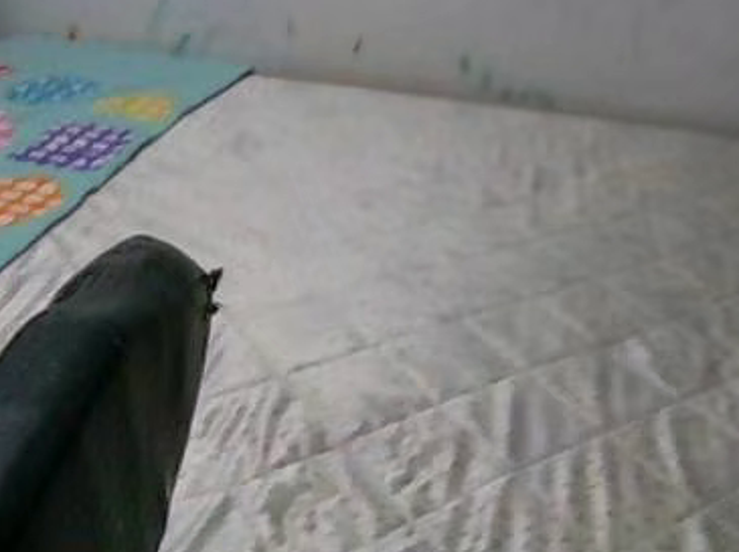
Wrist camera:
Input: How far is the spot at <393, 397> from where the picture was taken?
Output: 0.69 m.
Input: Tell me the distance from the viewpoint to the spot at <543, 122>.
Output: 1.29 m.
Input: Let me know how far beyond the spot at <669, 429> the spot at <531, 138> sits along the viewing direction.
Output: 0.56 m.
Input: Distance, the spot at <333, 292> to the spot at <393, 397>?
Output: 0.17 m.
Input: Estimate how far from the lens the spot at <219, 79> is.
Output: 1.36 m.
